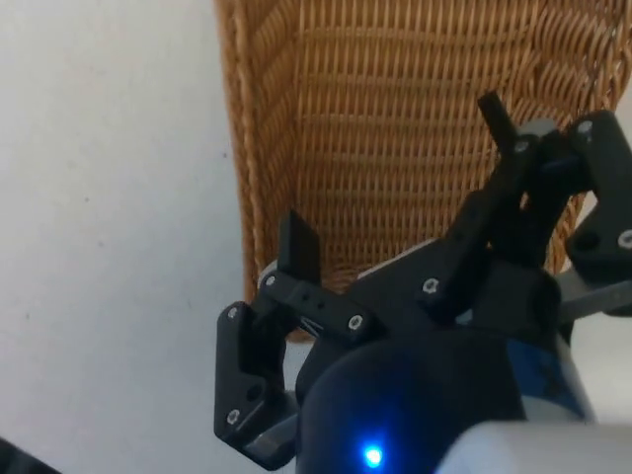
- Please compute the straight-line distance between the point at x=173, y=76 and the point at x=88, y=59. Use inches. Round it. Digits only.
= 2
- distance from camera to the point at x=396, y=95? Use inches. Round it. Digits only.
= 14
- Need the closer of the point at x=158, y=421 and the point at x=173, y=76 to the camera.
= point at x=173, y=76
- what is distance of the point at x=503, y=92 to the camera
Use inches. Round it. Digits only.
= 13
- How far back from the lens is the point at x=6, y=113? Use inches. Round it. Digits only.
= 15
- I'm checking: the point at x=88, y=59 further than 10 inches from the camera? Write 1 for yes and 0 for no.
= 1
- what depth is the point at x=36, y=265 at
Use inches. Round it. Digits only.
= 18
